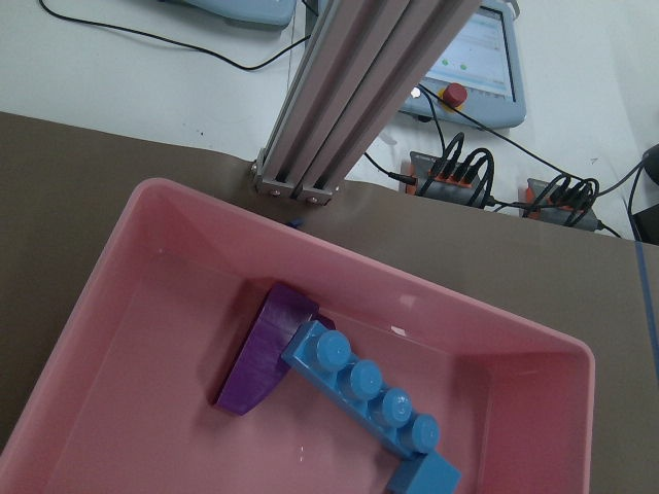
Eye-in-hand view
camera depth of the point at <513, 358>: 38.8 centimeters
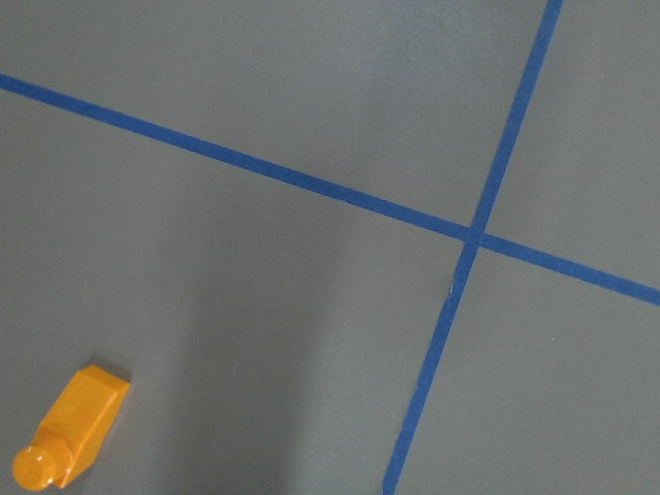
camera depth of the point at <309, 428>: 32.9 centimeters
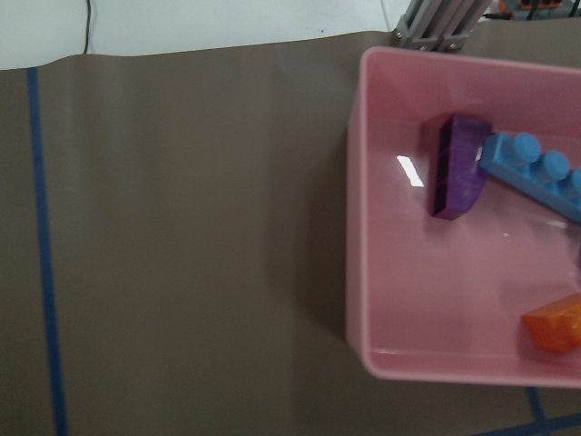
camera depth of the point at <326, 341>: 37.1 centimeters
